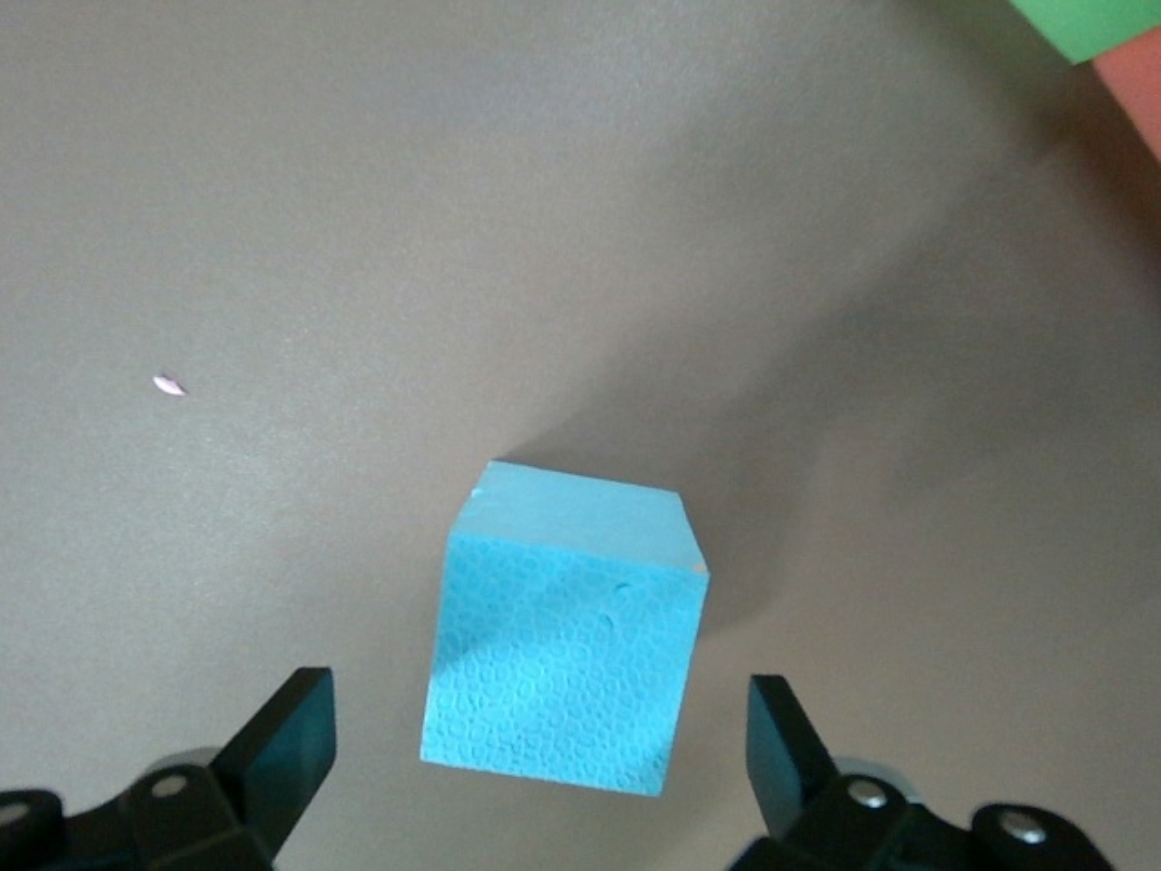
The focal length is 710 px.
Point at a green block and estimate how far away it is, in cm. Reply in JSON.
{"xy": [1085, 31], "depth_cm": 17.4}
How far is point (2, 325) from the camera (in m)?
0.20
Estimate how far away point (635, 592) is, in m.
0.15
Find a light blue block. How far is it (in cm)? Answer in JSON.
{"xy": [574, 576], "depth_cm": 15.5}
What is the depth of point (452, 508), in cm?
21.5
